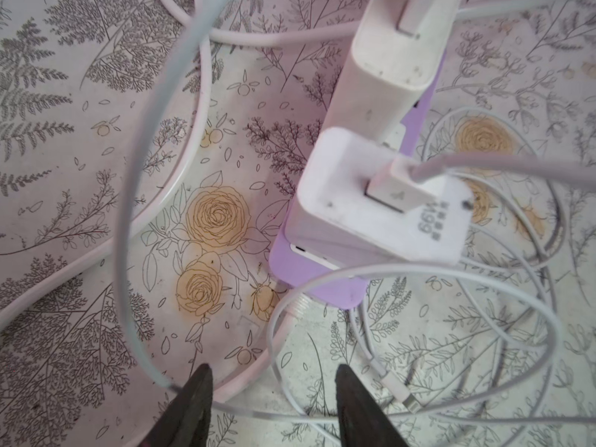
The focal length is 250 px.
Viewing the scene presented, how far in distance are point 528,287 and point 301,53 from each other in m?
0.204

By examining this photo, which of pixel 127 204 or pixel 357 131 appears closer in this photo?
pixel 357 131

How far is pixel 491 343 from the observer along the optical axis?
0.505 ft

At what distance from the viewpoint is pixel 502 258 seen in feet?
0.543

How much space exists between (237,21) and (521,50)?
8.22 inches

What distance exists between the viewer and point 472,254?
163 millimetres

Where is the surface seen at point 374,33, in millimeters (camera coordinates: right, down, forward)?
(22, -52, 78)

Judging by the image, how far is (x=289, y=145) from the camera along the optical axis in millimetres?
165

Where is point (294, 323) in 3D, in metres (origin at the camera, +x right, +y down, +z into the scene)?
(-0.003, 0.053, 0.139)

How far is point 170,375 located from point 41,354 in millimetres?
70

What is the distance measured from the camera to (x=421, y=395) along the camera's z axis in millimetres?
142

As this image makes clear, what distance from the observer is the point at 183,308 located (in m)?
0.135

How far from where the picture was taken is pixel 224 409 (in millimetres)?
127

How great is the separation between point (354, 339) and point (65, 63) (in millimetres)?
249

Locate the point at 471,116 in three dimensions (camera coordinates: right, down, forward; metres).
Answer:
(0.118, -0.068, 0.187)

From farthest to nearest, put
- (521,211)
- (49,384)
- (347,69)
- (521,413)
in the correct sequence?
(521,211) > (521,413) > (49,384) > (347,69)

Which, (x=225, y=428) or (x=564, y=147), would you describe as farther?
(x=564, y=147)

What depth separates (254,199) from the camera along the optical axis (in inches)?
6.09

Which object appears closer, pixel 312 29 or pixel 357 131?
pixel 357 131

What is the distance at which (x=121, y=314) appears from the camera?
0.426ft

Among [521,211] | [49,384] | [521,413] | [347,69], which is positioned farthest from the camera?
[521,211]

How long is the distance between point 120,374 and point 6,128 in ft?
0.526

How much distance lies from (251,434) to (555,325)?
187mm
